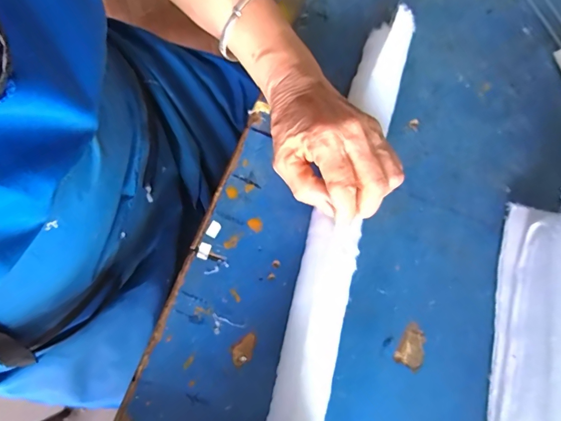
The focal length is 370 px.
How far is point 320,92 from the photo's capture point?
0.935 feet

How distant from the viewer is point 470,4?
390 millimetres

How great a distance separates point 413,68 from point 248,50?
0.509ft

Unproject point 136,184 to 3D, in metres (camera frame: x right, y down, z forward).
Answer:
(-0.128, -0.023, 0.322)

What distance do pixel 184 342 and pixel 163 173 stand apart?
0.176 m

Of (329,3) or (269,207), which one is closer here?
(269,207)

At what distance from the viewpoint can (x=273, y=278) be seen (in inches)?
11.12

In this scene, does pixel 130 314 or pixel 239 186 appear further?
pixel 130 314

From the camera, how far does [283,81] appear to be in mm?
293

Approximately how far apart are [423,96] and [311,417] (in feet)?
0.921

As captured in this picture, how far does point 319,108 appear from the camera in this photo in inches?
10.45

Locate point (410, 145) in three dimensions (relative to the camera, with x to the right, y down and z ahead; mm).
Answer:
(110, -55, 336)

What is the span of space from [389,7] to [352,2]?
35 millimetres

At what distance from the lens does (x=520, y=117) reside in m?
0.349

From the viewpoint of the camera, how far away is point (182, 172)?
1.297 ft

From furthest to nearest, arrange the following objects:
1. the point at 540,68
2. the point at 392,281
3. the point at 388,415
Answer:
1. the point at 540,68
2. the point at 392,281
3. the point at 388,415

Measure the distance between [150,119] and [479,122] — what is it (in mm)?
297

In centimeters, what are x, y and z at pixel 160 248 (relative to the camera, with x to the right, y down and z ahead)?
(-12.6, 3.9, 37.6)

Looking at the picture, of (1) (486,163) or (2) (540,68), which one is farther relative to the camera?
(2) (540,68)

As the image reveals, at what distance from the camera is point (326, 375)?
25.0 cm

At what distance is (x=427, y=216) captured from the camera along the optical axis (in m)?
0.314

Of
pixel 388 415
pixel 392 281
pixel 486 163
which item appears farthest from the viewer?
pixel 486 163

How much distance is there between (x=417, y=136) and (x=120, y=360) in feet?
1.133
